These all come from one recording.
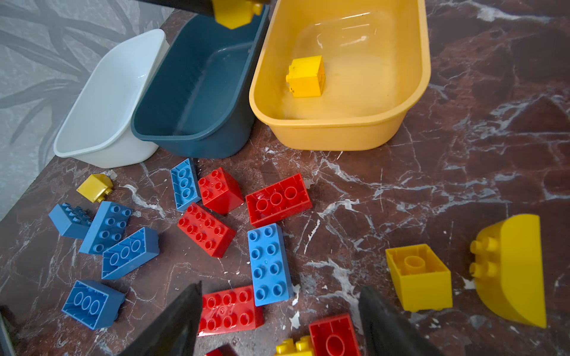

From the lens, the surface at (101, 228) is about 10.3 inches away.
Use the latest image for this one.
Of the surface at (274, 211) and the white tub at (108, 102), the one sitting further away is the white tub at (108, 102).
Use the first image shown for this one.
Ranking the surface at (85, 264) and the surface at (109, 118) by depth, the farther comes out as the surface at (109, 118).
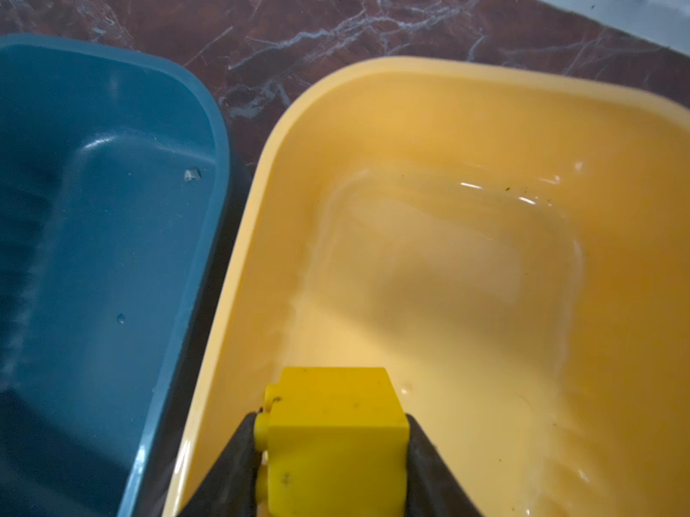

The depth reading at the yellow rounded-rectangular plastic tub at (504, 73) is 4.2 inches.
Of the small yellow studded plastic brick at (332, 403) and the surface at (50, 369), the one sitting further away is the surface at (50, 369).
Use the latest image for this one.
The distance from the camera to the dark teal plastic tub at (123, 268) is 6.9 inches.
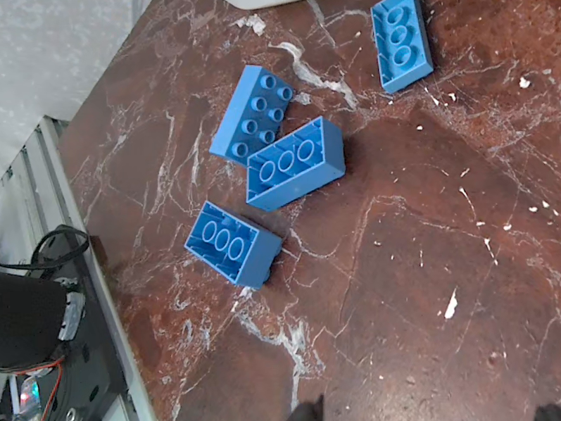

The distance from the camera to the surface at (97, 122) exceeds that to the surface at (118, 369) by 7.2 inches.
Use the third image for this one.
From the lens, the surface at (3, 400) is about 19.9 inches away.
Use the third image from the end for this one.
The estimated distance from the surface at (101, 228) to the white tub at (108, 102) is 10.3 inches.
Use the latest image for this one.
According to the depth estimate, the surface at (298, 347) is 11.3 inches from the camera.
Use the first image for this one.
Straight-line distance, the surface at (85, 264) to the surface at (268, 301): 11.3 inches.
